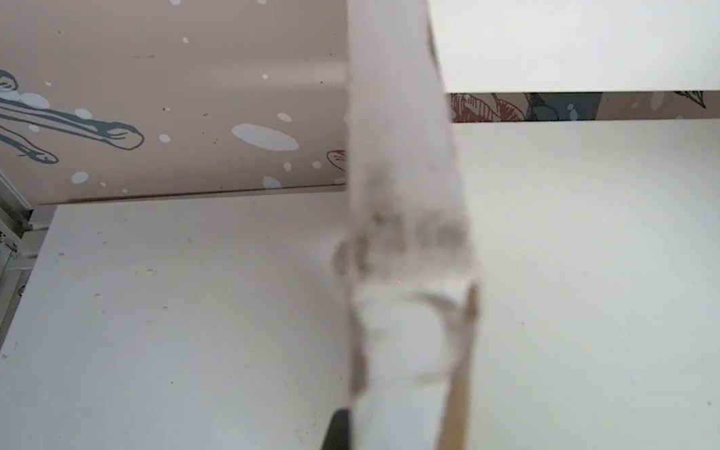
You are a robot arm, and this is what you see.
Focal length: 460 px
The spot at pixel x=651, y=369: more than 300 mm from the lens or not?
no
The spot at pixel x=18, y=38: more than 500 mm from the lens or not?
no
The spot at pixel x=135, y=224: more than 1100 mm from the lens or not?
no
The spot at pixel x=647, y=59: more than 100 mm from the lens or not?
yes
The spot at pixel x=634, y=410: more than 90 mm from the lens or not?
yes
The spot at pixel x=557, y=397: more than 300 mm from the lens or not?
no
